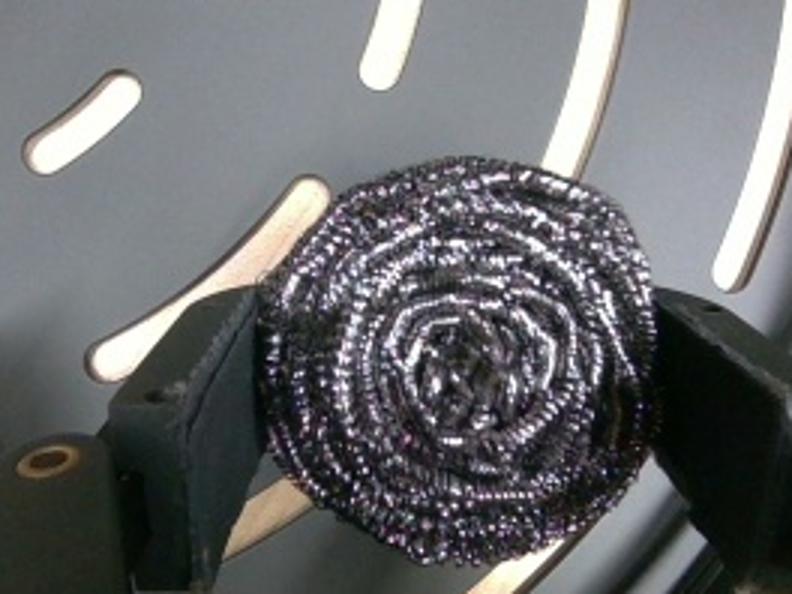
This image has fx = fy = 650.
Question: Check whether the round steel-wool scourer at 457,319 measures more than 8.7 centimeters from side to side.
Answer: No

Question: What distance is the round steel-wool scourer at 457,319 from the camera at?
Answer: I'd say 3.0 inches.

